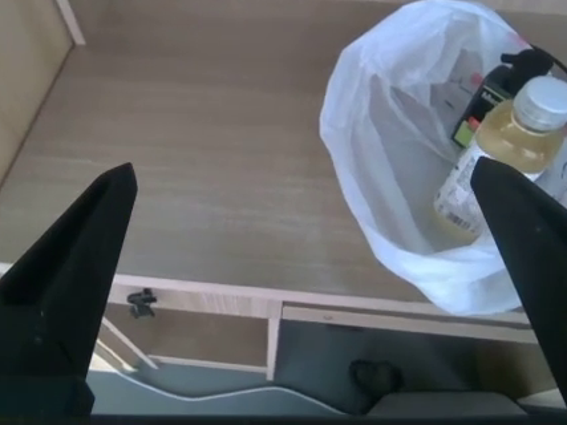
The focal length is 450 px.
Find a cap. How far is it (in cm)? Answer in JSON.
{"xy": [546, 100], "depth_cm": 32.0}
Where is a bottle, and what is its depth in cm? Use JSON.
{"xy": [519, 134], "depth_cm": 34.2}
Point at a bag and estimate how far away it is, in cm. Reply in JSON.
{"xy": [410, 71], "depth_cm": 54.6}
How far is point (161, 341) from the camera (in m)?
0.968
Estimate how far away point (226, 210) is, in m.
0.467
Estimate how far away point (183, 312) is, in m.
1.000
